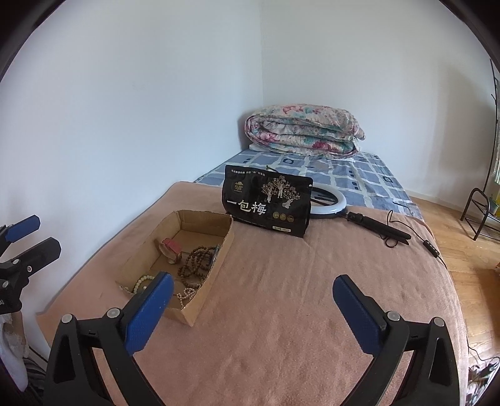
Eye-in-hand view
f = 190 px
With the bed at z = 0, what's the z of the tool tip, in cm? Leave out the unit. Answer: 20.4
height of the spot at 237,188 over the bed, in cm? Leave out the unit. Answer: 9.5
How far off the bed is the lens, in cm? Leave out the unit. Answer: 30.5
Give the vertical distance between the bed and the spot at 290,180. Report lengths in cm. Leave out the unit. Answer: 13.6
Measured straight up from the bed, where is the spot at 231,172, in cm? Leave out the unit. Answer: 13.2
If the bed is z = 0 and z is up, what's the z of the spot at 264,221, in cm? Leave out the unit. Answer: 2.6
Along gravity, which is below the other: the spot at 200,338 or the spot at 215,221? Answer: spot at 200,338
